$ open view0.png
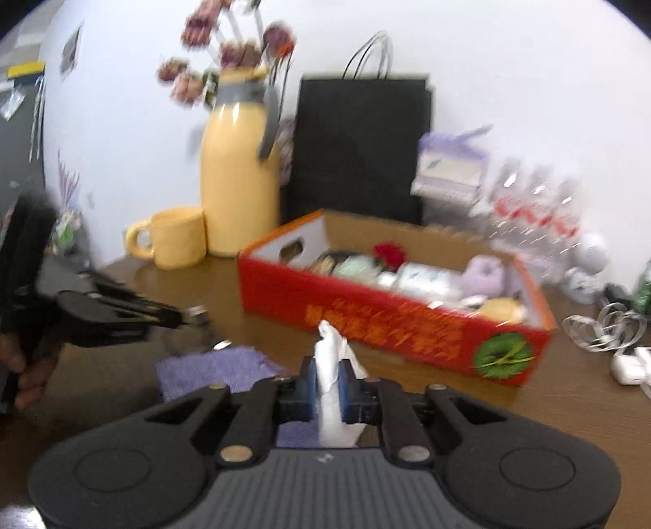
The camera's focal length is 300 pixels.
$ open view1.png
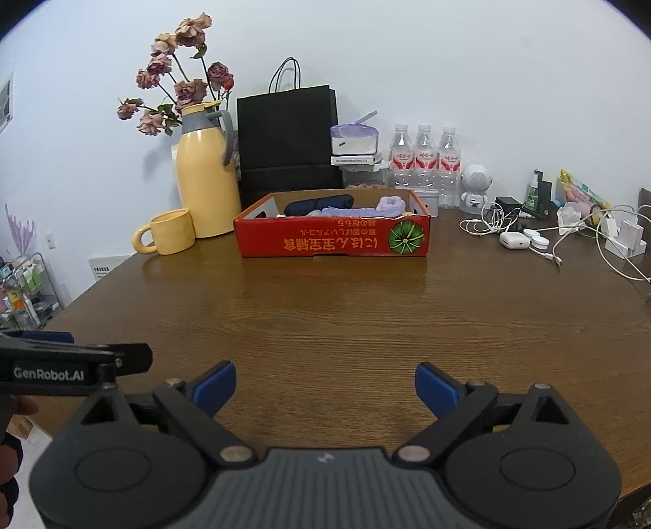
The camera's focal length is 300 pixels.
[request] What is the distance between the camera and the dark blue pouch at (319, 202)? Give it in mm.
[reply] ~582 mm
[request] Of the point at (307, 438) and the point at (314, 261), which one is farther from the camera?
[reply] the point at (314, 261)
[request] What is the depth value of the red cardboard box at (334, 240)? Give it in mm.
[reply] ~482 mm
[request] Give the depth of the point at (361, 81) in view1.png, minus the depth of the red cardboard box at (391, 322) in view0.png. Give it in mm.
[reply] 379 mm
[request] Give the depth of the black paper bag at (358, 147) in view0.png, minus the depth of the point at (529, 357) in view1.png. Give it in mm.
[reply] 221 mm
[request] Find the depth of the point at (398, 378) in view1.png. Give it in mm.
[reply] ~262 mm
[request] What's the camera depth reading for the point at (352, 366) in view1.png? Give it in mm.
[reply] ~281 mm
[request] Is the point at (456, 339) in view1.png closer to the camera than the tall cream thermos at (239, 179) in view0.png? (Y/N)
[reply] Y
